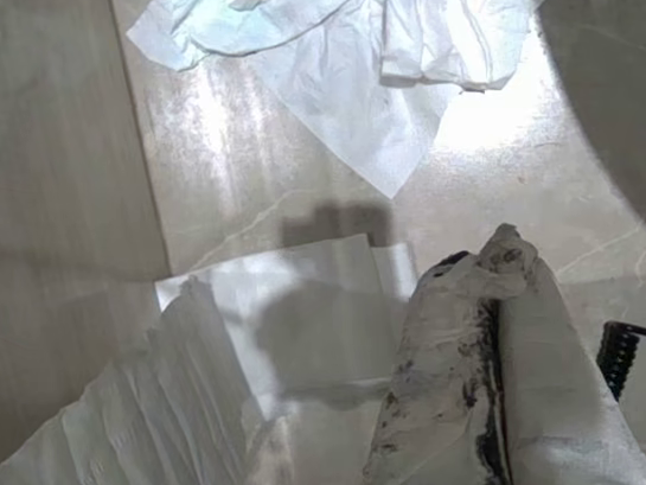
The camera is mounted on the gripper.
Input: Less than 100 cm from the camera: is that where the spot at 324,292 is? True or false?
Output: true
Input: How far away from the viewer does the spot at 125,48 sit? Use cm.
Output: roughly 57.3 cm
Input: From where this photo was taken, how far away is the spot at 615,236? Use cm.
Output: roughly 52.5 cm
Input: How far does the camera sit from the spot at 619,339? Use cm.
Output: roughly 52.3 cm
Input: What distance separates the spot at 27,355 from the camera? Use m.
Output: roughly 0.387 m
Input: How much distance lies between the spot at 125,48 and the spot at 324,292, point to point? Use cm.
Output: roughly 22.1 cm
